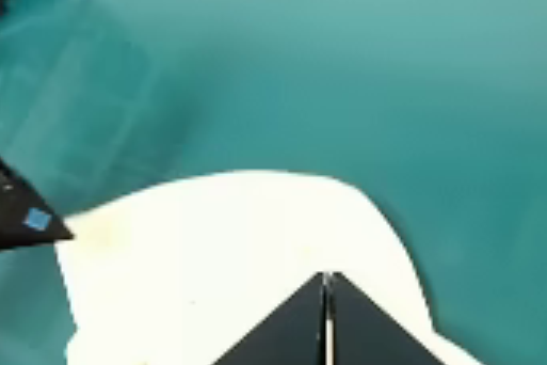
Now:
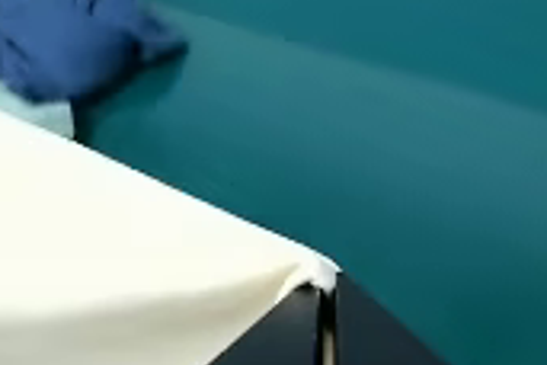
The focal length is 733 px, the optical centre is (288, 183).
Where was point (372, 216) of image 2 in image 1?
[289, 92]
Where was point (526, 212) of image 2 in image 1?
[459, 59]
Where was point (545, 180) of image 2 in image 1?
[478, 18]
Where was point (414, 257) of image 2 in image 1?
[338, 132]
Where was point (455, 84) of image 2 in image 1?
out of view
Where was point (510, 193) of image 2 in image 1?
[440, 40]
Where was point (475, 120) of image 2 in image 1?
out of view
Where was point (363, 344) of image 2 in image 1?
on the gripper
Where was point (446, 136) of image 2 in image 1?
out of view
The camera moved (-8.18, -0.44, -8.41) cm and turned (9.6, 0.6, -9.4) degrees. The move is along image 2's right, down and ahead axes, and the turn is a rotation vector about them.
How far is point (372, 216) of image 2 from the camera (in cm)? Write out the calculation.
In image 1: (289, 92)
Lens distortion: small
With the camera's turn undone = (289, 92) rotated by (-9.6, -0.6, 9.4) degrees = (286, 216)
Shift in x = 286 - 372 = -86 px
Pixels from centre = 286 - 288 = -2 px
Depth = (focal length * move right - pixels from centre * move ahead) / shift = (733 * (-8.18) - (-2) * (-8.41)) / (-86) = (-5995.94 - 16.82) / (-86) = -6012.76 / (-86) = 69.9 cm
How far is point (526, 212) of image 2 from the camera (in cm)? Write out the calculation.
In image 1: (459, 59)
Lens distortion: small
With the camera's turn undone = (459, 59) rotated by (-9.6, -0.6, 9.4) degrees = (457, 211)
Shift in x = 457 - 526 = -69 px
Pixels from centre = 457 - 288 = 169 px
Depth = (focal length * move right - pixels from centre * move ahead) / shift = (733 * (-8.18) - 169 * (-8.41)) / (-69) = (-5995.94 - (-1421.29)) / (-69) = -4574.65 / (-69) = 66.3 cm
